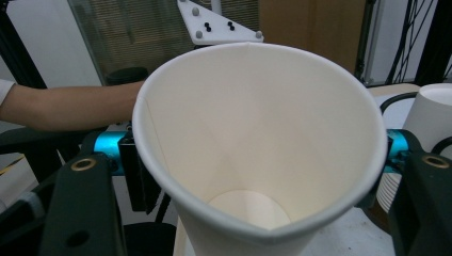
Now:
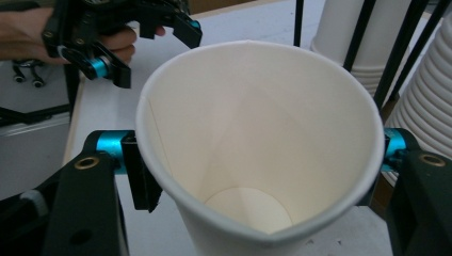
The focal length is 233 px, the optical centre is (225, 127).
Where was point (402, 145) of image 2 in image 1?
on the gripper
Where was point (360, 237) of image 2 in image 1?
out of view
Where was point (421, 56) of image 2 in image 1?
out of view
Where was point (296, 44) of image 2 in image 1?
hidden
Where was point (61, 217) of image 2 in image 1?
on the gripper
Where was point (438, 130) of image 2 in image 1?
out of view
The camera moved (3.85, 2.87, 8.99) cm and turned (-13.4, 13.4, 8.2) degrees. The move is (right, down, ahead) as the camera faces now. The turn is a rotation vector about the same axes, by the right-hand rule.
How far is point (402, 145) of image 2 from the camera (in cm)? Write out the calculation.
Match in image 1: it moves with the camera, so can't triangulate
Depth ≈ 7.8 cm
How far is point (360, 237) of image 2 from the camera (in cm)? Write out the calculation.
Match in image 1: out of view, so can't triangulate
Depth ≈ 14.5 cm
